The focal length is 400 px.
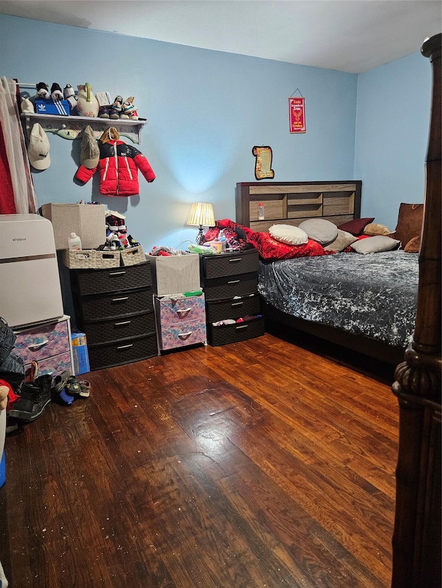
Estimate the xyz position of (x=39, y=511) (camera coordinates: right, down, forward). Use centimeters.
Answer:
(-73, 88, 164)

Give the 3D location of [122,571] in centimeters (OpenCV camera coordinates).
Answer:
(-33, 94, 136)

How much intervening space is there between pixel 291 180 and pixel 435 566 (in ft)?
13.1

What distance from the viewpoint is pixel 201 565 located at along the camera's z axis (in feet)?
4.50

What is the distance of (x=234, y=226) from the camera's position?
12.3ft

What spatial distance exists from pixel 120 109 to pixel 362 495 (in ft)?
10.1

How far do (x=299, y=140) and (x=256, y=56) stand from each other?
0.92 m

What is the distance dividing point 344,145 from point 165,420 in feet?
12.5

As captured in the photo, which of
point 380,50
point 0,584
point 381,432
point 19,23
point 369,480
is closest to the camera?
point 0,584

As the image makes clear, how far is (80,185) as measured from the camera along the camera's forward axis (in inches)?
129

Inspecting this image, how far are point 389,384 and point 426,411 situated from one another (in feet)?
6.84

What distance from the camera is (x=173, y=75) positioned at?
3.51 m

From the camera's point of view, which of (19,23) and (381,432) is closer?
(381,432)

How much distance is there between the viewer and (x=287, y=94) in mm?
4133

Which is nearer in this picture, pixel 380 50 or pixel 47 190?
pixel 47 190

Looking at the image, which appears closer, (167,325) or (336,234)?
(167,325)

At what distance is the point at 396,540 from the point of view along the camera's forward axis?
32.2 inches

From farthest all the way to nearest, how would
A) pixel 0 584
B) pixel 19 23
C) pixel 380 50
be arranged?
pixel 380 50 → pixel 19 23 → pixel 0 584

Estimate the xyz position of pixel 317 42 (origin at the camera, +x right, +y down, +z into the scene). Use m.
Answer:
(0.85, -2.22, 3.57)

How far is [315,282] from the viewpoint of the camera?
306cm

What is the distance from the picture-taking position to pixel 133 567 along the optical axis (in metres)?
1.37

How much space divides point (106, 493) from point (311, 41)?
3.79 m

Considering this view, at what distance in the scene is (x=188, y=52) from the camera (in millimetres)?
3551
